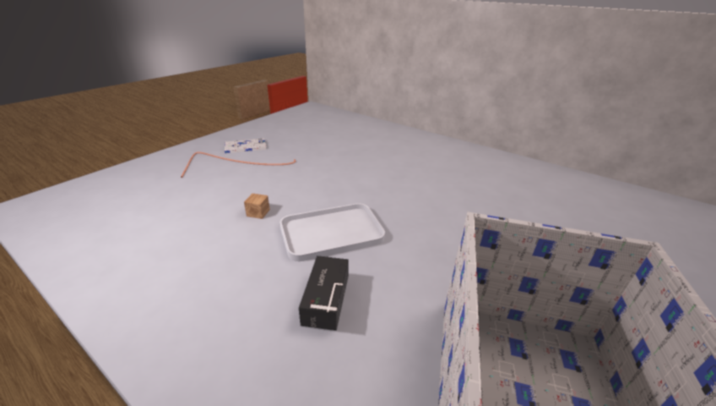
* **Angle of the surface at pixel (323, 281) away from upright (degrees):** 90
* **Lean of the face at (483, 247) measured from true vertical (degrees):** 0
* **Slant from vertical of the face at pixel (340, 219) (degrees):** 90
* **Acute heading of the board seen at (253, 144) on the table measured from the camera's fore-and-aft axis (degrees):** 72
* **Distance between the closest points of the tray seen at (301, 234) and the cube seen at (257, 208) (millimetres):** 50
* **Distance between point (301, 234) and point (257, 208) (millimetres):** 117
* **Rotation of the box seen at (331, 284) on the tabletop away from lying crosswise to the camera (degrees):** 82
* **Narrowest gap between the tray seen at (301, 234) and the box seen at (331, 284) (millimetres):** 38
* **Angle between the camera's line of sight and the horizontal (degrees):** 33
